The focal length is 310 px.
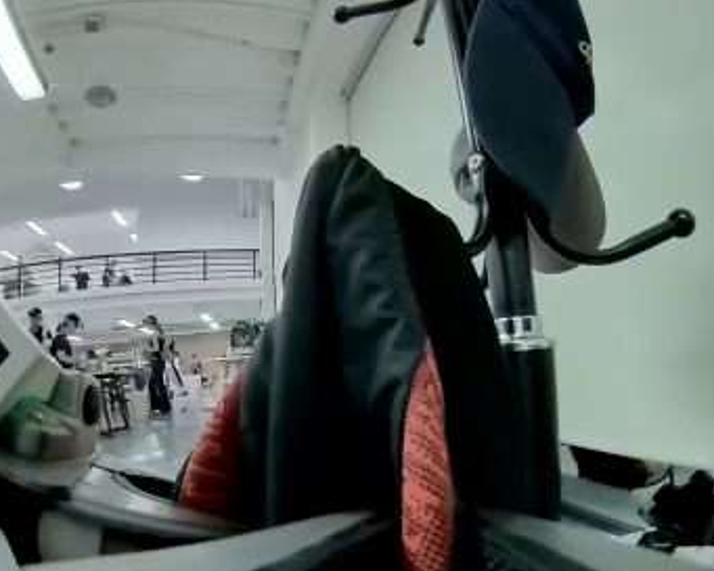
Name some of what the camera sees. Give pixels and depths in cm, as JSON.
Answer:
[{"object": "navy cap", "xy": [528, 67], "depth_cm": 15.5}]

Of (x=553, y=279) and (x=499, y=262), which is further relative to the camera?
(x=553, y=279)

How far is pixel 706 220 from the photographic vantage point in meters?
0.285

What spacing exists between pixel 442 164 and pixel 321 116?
1.273 metres

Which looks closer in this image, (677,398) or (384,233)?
(384,233)

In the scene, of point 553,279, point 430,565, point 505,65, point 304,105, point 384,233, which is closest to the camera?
point 430,565

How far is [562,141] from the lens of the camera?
0.551ft

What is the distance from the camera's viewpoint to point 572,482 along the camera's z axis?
2.702 feet

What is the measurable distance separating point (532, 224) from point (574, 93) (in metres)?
0.093

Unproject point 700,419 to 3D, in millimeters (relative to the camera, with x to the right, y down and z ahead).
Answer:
(481, 171, 255)

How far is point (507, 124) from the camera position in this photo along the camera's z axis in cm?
15.8

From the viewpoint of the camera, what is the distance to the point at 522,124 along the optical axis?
15.9cm

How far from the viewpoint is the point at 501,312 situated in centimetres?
19.8

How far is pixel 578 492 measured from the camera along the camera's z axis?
0.724m

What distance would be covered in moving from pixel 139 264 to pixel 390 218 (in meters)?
6.708

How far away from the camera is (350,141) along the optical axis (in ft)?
6.316

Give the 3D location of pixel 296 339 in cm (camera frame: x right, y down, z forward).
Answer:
(-2.1, 1.9, 11.1)

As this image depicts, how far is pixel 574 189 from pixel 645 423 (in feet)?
1.385
